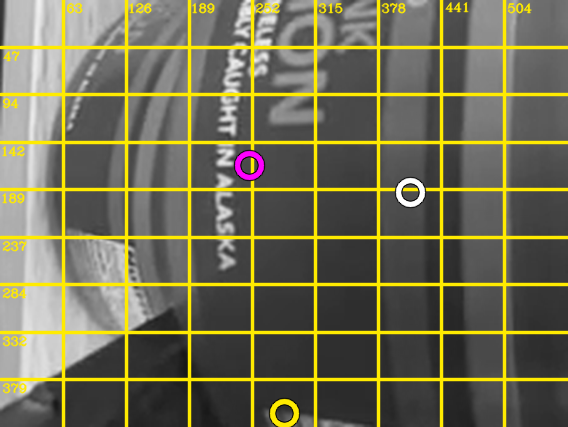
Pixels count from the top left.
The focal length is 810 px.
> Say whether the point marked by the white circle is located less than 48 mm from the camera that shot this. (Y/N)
N
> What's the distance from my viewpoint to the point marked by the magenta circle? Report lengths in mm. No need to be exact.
83 mm
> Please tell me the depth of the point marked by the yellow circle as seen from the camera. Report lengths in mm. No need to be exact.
90 mm
